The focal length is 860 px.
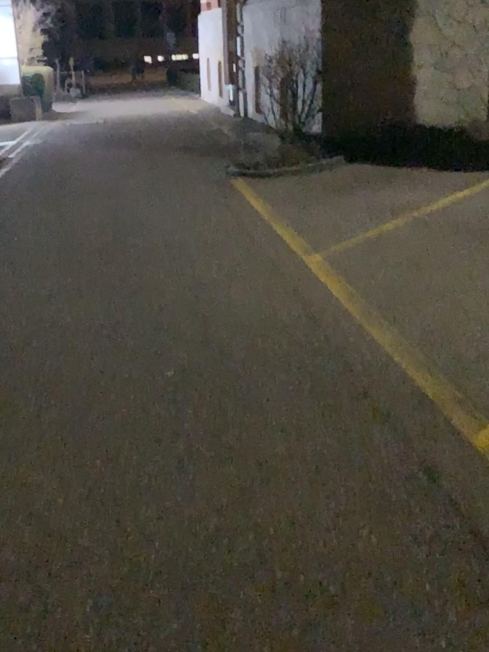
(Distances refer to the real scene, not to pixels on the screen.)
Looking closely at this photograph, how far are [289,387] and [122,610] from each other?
1.74 m

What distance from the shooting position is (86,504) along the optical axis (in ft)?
10.1

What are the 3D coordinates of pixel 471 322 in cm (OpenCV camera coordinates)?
(124, -2, 472)

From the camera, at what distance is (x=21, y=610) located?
2.52 m

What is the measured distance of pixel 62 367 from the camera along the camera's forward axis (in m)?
4.47

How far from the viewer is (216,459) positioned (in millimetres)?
3381

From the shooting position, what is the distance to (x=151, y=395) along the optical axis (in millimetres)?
4051

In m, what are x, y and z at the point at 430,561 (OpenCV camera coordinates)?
(0.56, 0.71, 2.66)

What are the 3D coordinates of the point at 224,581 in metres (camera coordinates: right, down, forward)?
(-0.06, 0.76, 2.62)

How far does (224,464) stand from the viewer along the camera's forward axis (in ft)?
11.0

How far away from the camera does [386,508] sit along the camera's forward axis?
2.97m

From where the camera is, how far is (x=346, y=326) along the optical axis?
15.8 feet

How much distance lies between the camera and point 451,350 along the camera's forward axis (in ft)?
14.4
